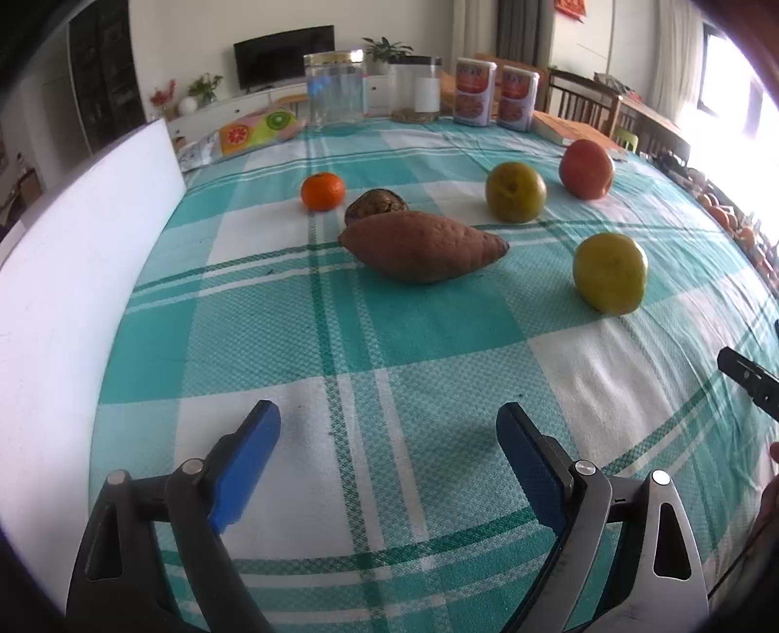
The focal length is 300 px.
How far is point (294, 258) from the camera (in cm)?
18.2
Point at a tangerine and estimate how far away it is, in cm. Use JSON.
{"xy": [323, 191], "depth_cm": 20.6}
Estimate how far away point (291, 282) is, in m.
0.168
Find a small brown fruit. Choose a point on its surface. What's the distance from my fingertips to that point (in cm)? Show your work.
Where the fingertips would meet: at (385, 400), depth: about 13.1 cm
Small brown fruit: at (375, 205), depth: about 17.7 cm
Ahead = object depth - fingertip depth = 17.7 - 13.1 = 4.6 cm
Right of the fingertips: about -0.6 cm
Down from the fingertips: about -10.7 cm
Straight-line distance = sqrt(ahead^2 + right^2 + down^2) = sqrt(4.6^2 + (-0.6)^2 + (-10.7)^2) = 11.7 cm
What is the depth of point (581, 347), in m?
0.138
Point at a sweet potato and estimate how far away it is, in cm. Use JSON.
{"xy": [421, 246], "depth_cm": 14.5}
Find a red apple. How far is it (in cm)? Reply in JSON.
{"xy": [585, 168], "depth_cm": 21.8}
